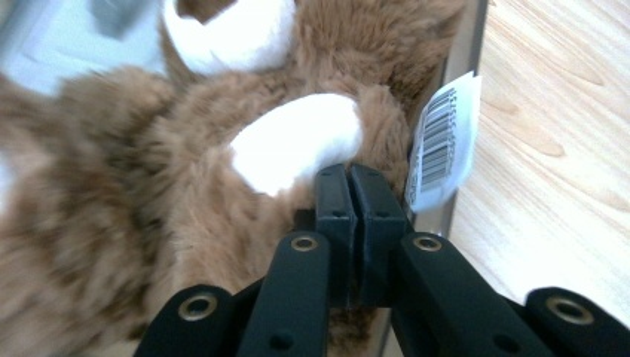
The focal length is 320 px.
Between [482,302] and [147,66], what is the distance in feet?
0.92

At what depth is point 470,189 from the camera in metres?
0.22

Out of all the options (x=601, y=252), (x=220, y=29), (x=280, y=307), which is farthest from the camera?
(x=601, y=252)

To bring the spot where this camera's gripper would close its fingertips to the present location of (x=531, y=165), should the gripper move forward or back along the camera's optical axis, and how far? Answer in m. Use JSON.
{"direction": "forward", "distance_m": 0.107}

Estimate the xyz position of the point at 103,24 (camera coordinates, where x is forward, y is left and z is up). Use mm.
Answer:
(262, 172, 125)

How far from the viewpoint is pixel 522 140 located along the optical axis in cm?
22.5

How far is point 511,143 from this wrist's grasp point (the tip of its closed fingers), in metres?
0.17

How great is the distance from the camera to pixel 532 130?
227 mm

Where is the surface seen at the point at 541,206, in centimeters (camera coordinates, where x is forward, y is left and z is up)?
(21.2, -15.0, -1.8)

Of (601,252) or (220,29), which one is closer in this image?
(220,29)

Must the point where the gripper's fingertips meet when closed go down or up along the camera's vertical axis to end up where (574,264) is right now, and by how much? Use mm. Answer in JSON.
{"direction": "down", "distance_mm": 47}

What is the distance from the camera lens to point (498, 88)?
0.24m

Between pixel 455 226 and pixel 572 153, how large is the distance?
98 millimetres

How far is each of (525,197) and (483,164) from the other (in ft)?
0.11

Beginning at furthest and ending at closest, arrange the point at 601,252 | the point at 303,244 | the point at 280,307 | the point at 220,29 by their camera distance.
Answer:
1. the point at 601,252
2. the point at 220,29
3. the point at 303,244
4. the point at 280,307

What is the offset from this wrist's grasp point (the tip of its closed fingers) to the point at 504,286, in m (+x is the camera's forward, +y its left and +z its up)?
(0.088, -0.110, -0.061)

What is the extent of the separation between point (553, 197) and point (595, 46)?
12.6 centimetres

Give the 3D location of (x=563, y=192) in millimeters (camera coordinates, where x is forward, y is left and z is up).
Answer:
(214, -166, -10)

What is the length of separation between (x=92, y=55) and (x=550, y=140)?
0.35 m

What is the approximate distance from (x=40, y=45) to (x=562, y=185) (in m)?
0.41

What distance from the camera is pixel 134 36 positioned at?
0.863 feet

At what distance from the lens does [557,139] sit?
22.4 centimetres

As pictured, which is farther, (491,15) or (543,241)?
(491,15)

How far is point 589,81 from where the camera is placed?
0.23 metres

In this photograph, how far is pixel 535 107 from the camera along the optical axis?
23.1 centimetres

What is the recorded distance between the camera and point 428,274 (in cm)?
6.3

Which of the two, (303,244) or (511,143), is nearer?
(303,244)
